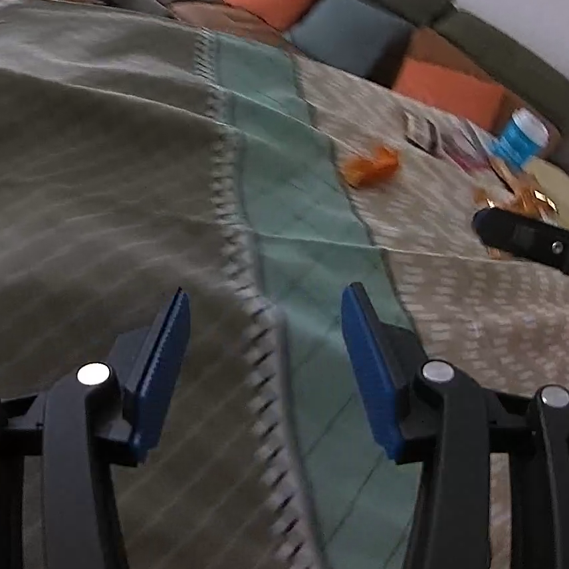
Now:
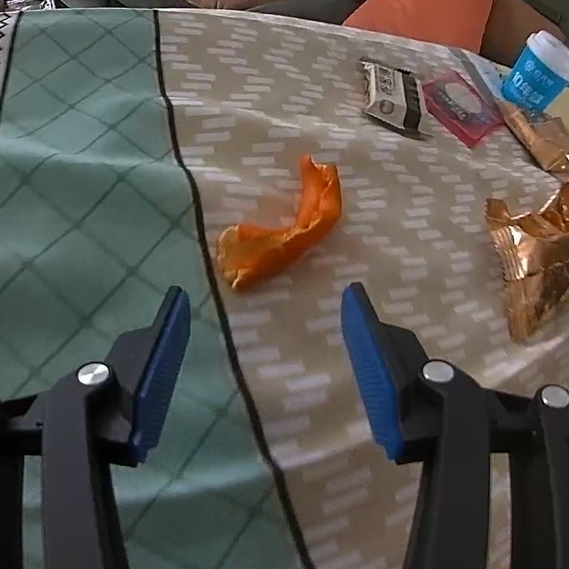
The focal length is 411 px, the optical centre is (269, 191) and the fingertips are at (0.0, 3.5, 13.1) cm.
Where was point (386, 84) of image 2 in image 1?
[419, 125]
